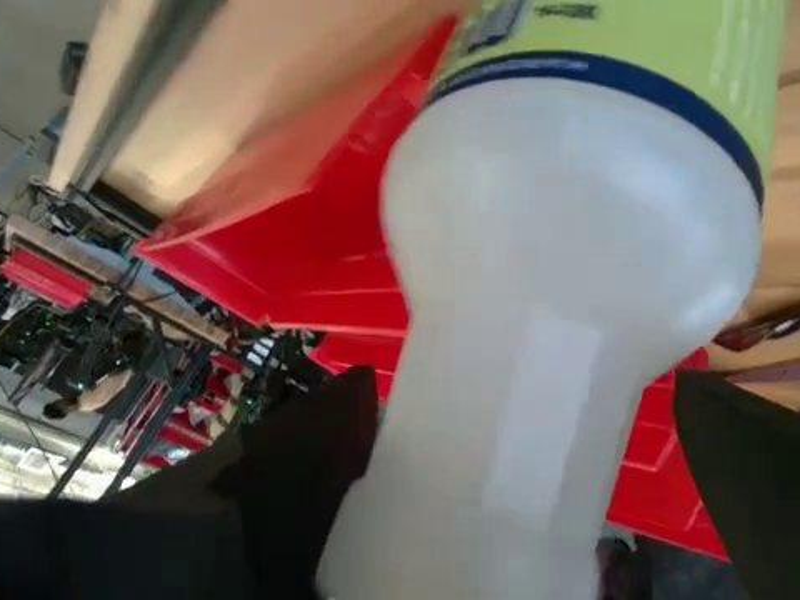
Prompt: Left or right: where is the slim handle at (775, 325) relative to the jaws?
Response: Going by the photo, right.

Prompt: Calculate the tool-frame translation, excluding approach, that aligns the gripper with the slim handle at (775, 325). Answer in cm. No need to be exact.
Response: Shift 16 cm to the right and 7 cm down.

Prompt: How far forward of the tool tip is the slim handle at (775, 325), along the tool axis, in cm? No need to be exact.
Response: 19 cm.

